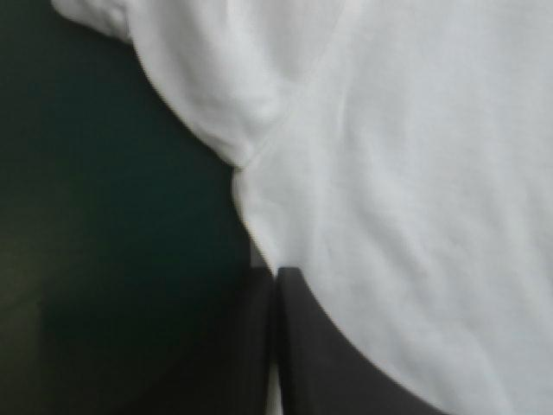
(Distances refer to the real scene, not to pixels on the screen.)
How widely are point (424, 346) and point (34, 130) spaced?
12.3cm

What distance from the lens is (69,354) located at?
113 mm

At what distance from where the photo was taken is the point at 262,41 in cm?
11.6

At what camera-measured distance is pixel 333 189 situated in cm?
12.1

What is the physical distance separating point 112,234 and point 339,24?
86mm

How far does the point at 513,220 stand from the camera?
13.2 cm

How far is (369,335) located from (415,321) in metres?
0.014

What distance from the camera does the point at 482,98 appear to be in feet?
0.435

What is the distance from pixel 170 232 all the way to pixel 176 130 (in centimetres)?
2.8

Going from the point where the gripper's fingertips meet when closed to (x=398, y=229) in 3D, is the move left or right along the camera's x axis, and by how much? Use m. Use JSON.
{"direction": "right", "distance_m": 0.035}

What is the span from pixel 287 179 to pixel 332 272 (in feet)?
0.096

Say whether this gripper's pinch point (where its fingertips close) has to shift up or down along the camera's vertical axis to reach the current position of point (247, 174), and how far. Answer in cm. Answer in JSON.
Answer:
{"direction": "up", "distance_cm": 3.5}

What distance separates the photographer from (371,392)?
0.064m

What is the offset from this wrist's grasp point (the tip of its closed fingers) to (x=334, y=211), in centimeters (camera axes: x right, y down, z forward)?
(1.6, -2.4, 0.2)

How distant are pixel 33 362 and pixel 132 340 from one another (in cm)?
2.5

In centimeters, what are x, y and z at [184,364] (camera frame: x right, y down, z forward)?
(-1.5, 3.0, 7.2)

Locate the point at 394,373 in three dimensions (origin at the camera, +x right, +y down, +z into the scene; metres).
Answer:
(0.035, 0.055, 0.125)

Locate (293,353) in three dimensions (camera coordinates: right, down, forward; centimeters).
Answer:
(0.4, 3.0, 7.7)

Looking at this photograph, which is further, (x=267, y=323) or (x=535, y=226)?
(x=535, y=226)

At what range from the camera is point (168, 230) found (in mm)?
116

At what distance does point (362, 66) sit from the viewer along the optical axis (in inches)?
4.97

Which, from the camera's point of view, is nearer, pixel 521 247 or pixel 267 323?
pixel 267 323

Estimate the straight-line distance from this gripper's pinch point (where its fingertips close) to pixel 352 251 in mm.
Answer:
25

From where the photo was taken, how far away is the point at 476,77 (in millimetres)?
133
